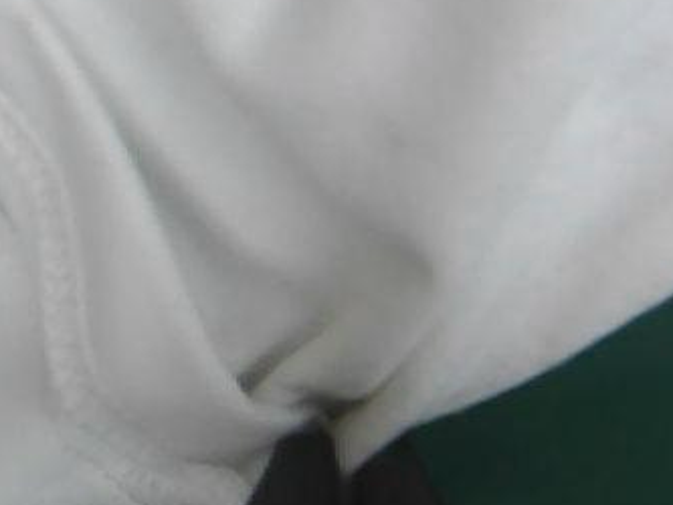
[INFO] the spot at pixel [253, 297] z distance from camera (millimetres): 116
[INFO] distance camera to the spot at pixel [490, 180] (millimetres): 98
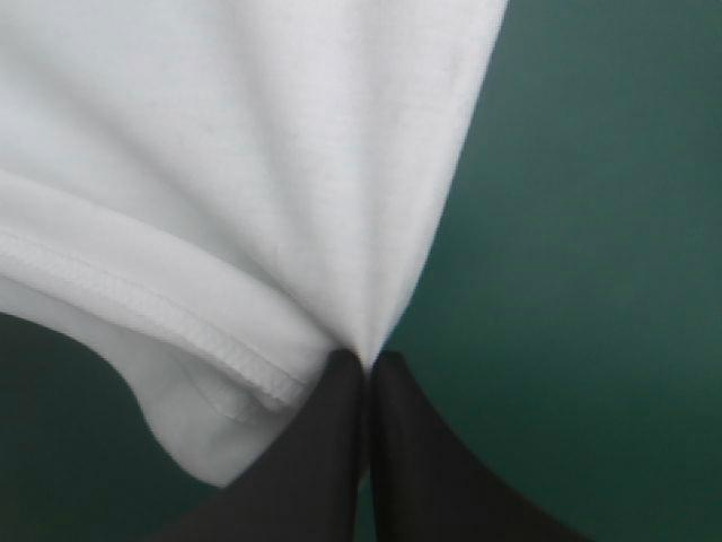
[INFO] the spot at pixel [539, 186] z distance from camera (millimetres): 225
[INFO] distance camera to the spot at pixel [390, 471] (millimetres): 80
